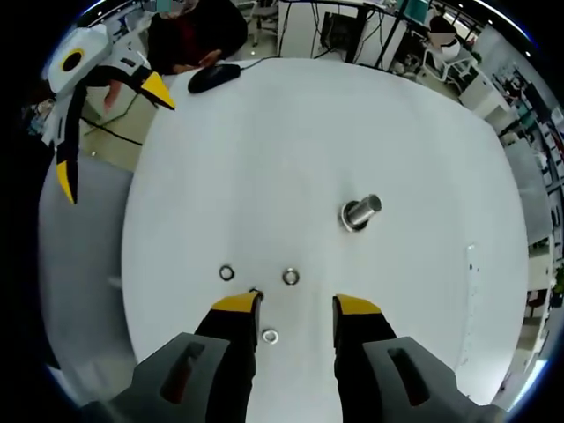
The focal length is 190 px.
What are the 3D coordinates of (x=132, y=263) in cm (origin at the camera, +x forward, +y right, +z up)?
(19.4, -22.3, -6.9)

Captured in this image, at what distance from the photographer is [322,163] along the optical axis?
0.789ft

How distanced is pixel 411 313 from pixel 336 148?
25.9 cm

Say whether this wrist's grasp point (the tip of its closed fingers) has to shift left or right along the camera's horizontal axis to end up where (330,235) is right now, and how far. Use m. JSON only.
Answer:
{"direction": "right", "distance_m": 0.046}

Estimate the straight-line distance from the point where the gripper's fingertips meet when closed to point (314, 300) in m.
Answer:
0.08

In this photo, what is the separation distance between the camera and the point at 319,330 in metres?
0.19

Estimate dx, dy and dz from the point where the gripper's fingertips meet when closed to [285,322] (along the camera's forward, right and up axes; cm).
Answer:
(6.3, -0.6, -5.9)

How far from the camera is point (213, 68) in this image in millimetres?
256

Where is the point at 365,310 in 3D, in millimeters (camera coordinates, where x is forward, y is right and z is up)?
(79, 38, -47)

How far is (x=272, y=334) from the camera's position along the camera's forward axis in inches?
7.22

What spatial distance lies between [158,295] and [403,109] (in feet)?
1.74

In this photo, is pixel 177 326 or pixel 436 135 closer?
pixel 177 326

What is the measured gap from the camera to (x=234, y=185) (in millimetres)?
228

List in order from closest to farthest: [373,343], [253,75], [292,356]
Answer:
[373,343], [292,356], [253,75]

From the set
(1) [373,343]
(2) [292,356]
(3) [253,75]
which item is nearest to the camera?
(1) [373,343]

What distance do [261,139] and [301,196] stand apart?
0.10 m

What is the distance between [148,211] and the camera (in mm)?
214

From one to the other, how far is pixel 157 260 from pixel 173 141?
18.5 cm

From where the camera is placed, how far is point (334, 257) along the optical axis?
0.21m

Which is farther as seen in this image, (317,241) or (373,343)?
(317,241)

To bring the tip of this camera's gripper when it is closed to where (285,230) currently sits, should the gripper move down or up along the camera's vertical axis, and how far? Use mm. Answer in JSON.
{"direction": "up", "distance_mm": 45}

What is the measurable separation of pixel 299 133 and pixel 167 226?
0.22 metres

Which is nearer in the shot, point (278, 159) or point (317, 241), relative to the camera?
point (317, 241)

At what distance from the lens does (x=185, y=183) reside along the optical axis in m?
0.23

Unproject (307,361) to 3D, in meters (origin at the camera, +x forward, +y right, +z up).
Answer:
(0.175, 0.023, -0.176)

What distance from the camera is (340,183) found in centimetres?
23.4

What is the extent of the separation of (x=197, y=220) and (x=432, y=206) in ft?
1.12
